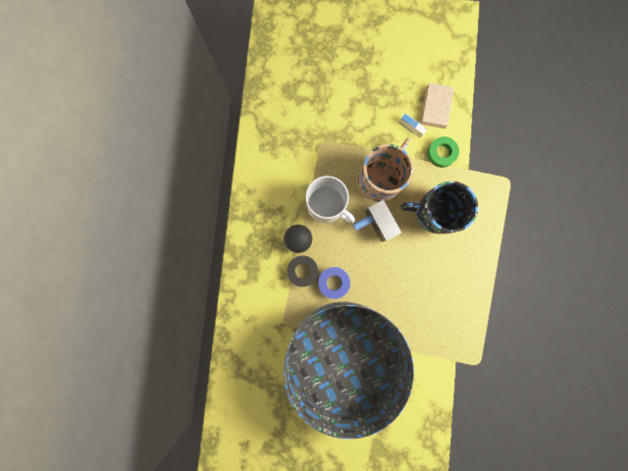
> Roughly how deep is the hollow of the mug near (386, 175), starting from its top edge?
10.0 centimetres
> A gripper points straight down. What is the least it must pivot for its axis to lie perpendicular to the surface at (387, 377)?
0°
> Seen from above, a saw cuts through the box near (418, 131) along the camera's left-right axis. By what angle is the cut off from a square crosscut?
56°
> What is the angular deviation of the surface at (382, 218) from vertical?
89°
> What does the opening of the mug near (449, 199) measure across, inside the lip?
9.0 centimetres
